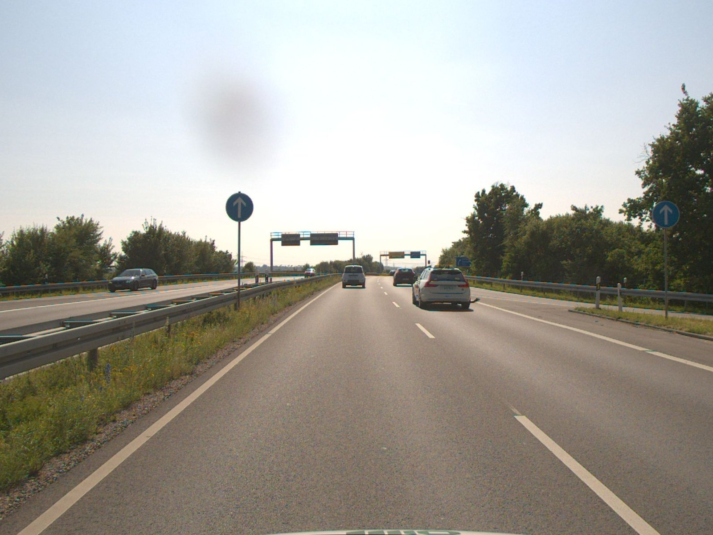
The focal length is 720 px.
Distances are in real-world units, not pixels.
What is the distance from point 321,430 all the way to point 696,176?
32.2 m

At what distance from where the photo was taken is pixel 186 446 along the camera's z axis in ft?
19.9

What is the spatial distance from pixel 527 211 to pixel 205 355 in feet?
164

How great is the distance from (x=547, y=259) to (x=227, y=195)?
107 ft

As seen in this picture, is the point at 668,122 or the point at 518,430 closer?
the point at 518,430

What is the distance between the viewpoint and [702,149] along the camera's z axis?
33198mm

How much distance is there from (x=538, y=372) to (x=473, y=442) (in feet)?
15.6

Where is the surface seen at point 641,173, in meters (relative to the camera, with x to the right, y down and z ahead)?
(14.49, -4.57, 36.46)

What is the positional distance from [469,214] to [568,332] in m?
53.7

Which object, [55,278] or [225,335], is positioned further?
[55,278]

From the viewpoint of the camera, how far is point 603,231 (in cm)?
4286

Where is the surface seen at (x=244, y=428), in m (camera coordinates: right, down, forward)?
(-1.02, 1.39, 6.56)

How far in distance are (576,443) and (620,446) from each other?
1.20 ft

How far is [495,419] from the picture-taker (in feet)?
23.7

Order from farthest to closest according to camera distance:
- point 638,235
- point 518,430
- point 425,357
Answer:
point 638,235, point 425,357, point 518,430

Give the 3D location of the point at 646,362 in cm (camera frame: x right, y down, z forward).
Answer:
(467, 146, 1152)

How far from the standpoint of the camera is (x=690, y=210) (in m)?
34.5

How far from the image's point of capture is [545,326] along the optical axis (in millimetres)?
18333

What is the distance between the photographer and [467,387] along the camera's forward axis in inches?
361

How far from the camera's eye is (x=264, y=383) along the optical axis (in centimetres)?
924

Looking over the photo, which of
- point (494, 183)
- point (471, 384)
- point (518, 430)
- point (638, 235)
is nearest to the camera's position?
point (518, 430)

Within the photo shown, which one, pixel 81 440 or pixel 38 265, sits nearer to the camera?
pixel 81 440

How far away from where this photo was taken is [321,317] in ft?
68.3
